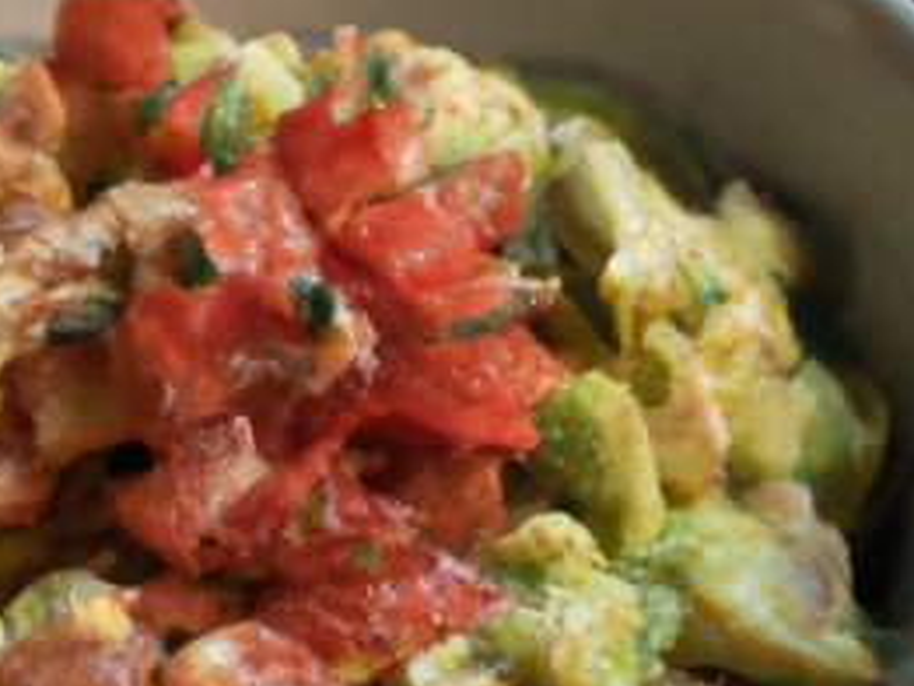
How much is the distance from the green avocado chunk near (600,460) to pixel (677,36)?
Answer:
about 66 mm
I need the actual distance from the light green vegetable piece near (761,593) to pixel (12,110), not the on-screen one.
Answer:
about 93 mm
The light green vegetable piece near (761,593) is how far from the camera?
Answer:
about 244 mm
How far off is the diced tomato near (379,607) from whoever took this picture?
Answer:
about 235 mm
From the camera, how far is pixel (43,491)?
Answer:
about 244 mm
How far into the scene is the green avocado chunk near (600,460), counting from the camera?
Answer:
about 248 mm
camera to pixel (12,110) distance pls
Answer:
about 276 mm
